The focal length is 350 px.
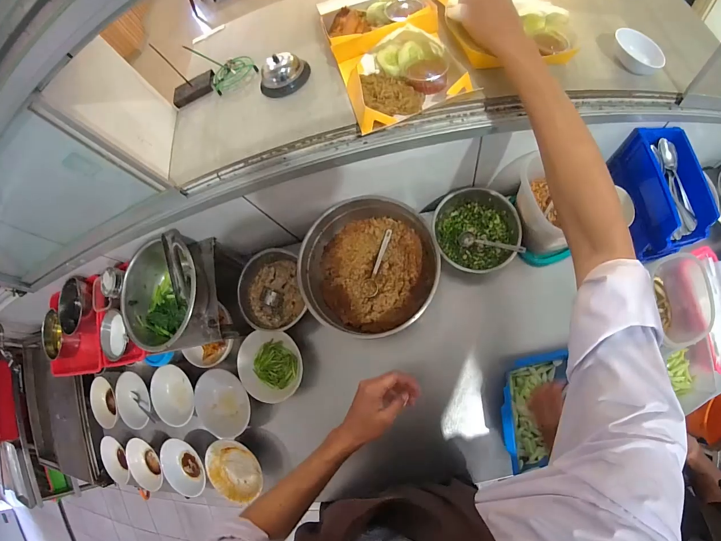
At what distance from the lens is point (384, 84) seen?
1.395 ft

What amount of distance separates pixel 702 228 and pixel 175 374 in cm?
123.5

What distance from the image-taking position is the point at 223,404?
741 millimetres

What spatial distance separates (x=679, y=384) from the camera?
1.543 feet

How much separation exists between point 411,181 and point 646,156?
0.497 m

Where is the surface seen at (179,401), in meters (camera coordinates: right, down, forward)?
(-0.495, 0.341, 0.805)

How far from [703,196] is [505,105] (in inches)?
18.17

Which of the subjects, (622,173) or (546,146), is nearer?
(546,146)

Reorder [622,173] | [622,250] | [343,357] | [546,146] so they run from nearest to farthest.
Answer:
[622,250] → [546,146] → [622,173] → [343,357]

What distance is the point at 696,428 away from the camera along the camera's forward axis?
0.858 metres

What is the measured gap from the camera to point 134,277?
0.632 m

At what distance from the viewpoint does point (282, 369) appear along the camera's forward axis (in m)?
0.735

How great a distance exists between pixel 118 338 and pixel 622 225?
0.930 metres

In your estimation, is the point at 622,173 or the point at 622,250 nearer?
the point at 622,250

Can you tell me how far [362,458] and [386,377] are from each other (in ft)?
1.134

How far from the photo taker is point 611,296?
0.766 feet

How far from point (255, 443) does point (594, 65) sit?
1.010 m

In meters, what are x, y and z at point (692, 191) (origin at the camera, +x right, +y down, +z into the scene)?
(0.645, -0.170, 0.444)

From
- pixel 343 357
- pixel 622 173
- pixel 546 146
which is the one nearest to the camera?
pixel 546 146

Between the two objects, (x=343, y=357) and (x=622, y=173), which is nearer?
(x=622, y=173)

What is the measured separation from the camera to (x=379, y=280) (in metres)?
0.729

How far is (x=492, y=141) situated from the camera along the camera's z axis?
643mm

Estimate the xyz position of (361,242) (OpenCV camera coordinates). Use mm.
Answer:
(1, -58, 733)
